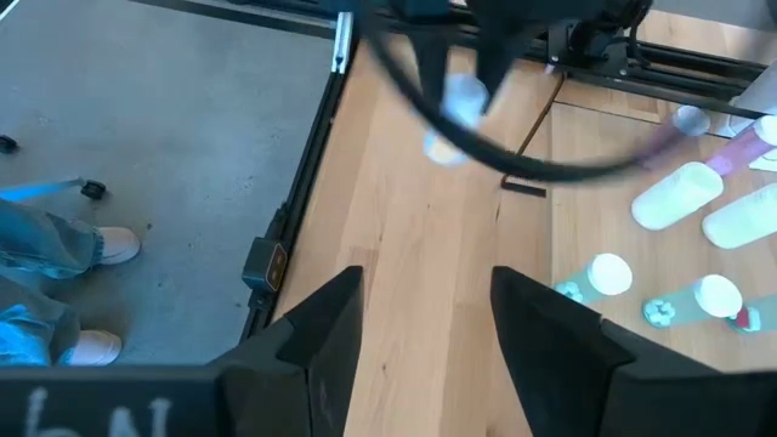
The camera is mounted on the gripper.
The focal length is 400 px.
- Which sideways direction is away from the white cap at (x=611, y=277) for the gripper, left or right?
- Left
- Left or right: which lateral move takes the gripper away from the pink bottle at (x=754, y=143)?
- Left
- If you start at the white cap at (x=611, y=277) and move toward the pink bottle in the picture, do you go down or up?
- Up
